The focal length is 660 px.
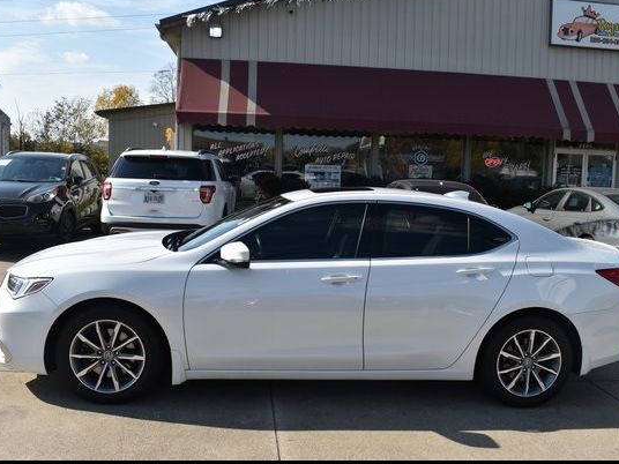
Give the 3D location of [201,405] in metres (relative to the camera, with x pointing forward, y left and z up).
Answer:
(4.55, 0.73, -1.18)

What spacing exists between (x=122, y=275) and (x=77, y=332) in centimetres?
49

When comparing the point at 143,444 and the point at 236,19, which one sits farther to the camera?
the point at 236,19

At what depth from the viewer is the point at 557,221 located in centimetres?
1100

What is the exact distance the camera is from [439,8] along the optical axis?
1587 cm

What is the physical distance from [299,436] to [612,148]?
15965 mm

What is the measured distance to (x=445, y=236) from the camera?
15.5 ft

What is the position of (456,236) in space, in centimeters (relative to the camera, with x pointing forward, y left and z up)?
(475, -106, -3)

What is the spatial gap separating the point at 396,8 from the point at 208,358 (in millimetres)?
13131

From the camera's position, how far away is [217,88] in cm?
1430

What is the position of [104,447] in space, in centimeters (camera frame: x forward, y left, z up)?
(386, 118, -124)

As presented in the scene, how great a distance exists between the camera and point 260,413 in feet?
14.6

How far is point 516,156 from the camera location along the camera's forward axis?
671 inches

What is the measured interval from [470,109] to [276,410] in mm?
11888

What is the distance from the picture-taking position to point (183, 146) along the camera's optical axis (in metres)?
15.2

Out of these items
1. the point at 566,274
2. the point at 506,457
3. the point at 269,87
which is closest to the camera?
the point at 506,457

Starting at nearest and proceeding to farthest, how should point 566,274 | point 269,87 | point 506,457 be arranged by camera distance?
point 506,457
point 566,274
point 269,87

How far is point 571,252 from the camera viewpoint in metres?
4.84

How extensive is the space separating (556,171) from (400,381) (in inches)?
531

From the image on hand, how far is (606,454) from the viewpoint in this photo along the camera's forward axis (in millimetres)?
3991

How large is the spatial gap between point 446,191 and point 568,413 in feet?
17.3

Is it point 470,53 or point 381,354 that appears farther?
point 470,53
